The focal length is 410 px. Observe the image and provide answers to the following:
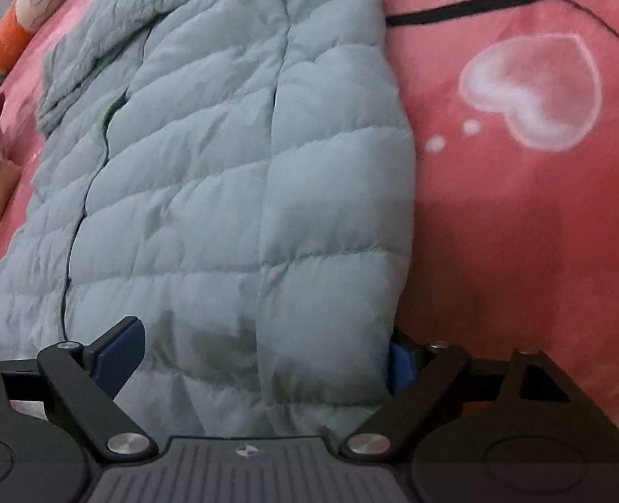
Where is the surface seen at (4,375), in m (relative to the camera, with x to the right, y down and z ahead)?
(-0.071, 0.030, 0.074)

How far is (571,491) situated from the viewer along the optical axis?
44 millimetres

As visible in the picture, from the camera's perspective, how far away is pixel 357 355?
110 mm

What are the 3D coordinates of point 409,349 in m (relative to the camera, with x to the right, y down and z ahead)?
(0.026, 0.025, 0.103)

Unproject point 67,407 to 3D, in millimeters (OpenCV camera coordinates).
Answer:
(-45, 30, 64)

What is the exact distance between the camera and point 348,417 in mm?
110

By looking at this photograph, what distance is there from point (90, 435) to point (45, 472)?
0.044 ft

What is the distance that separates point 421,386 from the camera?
80mm

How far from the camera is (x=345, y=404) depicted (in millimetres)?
112

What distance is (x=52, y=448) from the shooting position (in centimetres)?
4.9

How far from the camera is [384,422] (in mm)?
68

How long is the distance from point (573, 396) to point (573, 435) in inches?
0.59

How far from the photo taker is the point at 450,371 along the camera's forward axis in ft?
0.279

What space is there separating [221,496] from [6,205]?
0.563m

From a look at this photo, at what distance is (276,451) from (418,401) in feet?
0.101

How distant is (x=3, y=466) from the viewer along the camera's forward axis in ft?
0.138
